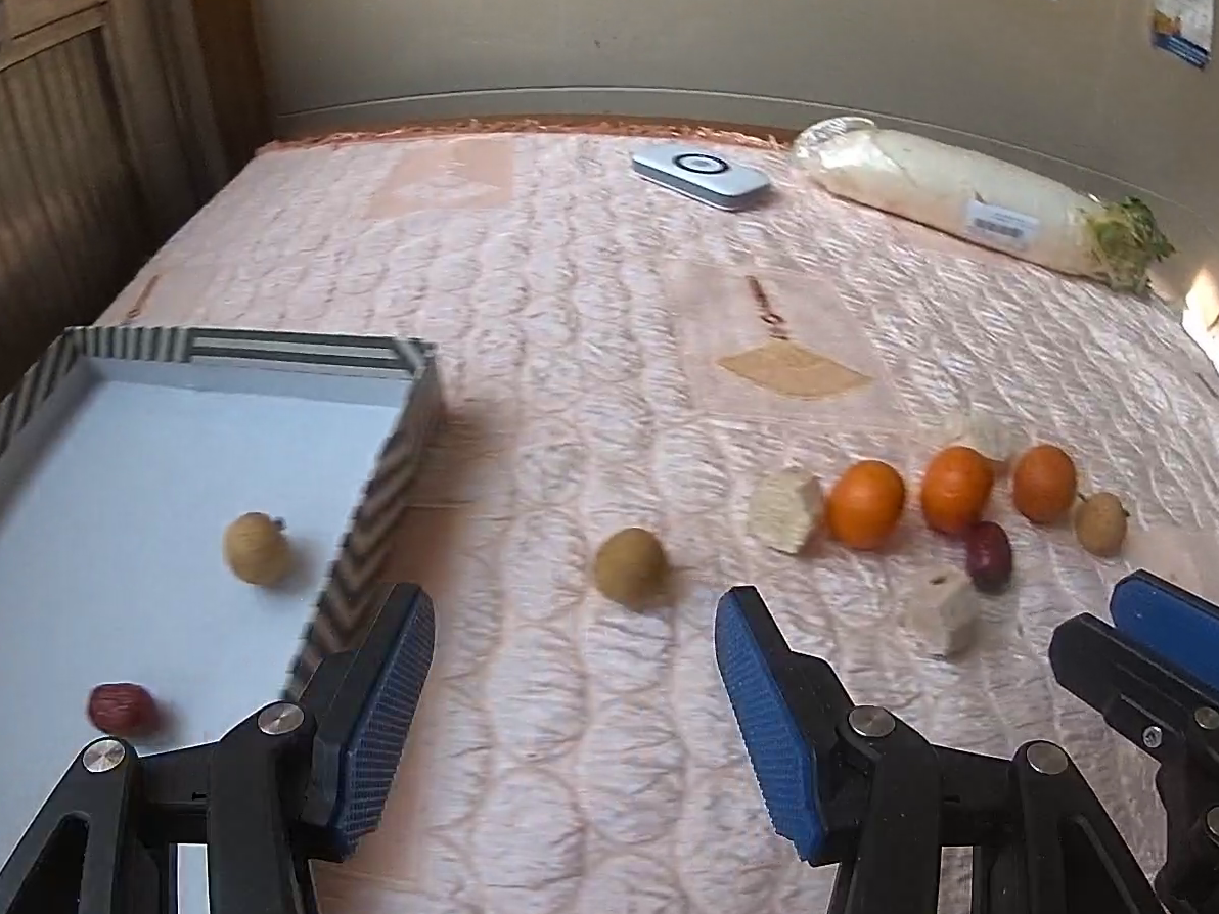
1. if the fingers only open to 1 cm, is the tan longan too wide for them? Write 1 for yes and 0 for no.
1
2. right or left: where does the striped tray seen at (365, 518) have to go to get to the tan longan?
Right
